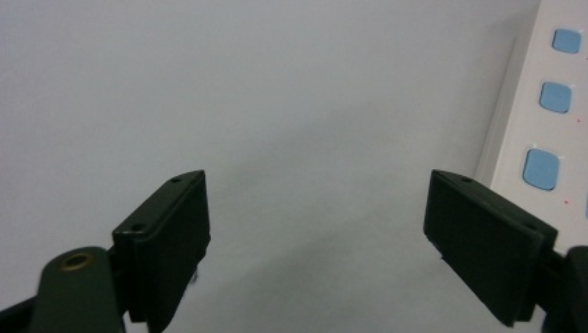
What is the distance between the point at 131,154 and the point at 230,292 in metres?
0.10

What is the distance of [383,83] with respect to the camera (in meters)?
0.19

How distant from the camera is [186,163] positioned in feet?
0.57

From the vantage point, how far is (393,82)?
19.2 centimetres

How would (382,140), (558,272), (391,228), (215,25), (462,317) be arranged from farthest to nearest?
(215,25) → (382,140) → (391,228) → (462,317) → (558,272)

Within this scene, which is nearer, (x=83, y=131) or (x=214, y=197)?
(x=214, y=197)

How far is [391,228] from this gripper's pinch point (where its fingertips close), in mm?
54

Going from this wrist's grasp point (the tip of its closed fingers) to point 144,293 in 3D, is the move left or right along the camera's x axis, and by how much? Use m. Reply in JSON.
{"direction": "left", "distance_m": 0.041}

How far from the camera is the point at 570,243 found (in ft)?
0.34

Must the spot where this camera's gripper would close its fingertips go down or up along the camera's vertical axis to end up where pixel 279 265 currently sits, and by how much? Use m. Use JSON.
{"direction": "down", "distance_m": 0.039}

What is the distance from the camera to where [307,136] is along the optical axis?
6.96 inches

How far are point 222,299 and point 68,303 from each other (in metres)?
0.09

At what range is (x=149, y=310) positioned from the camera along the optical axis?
65 mm

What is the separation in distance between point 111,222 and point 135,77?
11.1 cm

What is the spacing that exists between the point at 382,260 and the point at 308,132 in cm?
8.1

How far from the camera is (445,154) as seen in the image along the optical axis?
0.16 m

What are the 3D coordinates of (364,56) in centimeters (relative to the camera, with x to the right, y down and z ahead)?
(4.8, -7.6, 20.7)

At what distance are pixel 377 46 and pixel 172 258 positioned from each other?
0.641ft

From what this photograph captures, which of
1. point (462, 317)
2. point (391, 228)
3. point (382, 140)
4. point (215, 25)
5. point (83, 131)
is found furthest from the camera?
point (215, 25)

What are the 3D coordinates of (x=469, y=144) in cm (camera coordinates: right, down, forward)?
(9.6, -1.2, 16.4)

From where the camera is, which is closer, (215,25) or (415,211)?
(415,211)

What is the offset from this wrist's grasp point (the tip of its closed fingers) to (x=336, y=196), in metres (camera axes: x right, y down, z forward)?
(0.012, 0.008, 0.043)

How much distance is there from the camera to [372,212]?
0.15 metres

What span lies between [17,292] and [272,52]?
19.7 centimetres

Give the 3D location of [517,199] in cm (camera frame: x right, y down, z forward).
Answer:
(8.7, 1.3, 11.6)

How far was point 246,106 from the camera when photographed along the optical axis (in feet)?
0.63

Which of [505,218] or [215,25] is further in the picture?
[215,25]
